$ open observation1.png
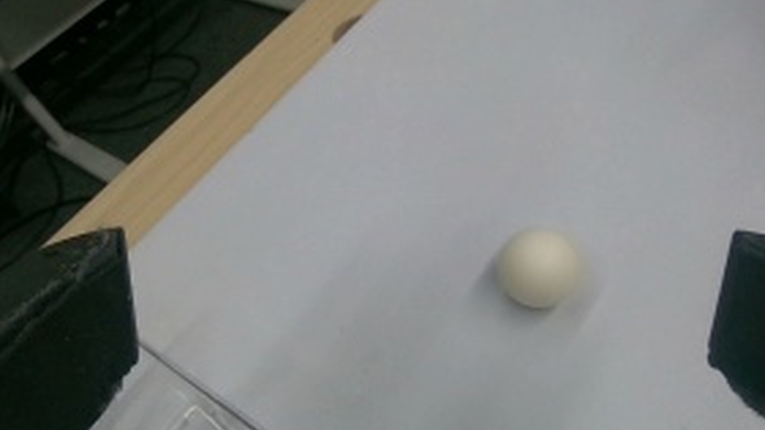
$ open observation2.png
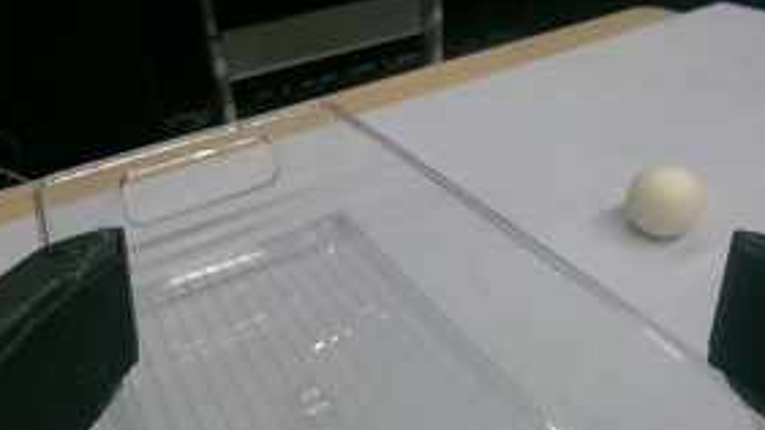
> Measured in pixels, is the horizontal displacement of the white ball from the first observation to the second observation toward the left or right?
Right
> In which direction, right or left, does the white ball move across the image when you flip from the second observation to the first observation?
Left
